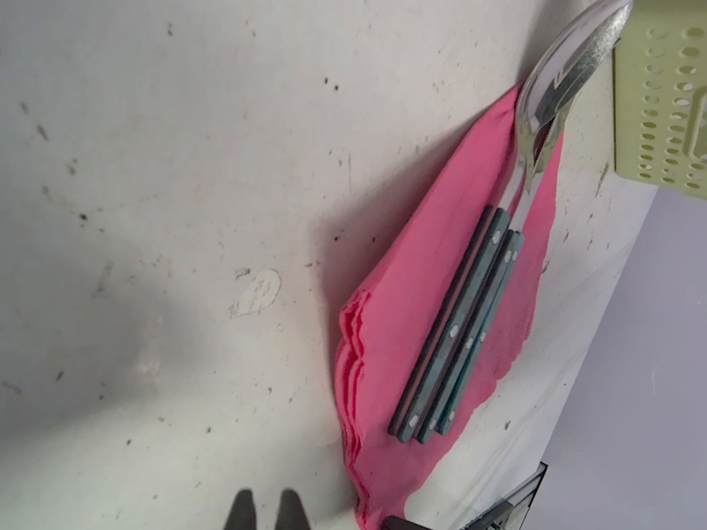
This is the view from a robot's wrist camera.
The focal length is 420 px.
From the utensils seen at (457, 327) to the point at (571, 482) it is 0.67 m.
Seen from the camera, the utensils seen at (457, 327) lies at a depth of 0.22 m.
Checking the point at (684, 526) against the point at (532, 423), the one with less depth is the point at (532, 423).
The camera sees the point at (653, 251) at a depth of 0.73 m.
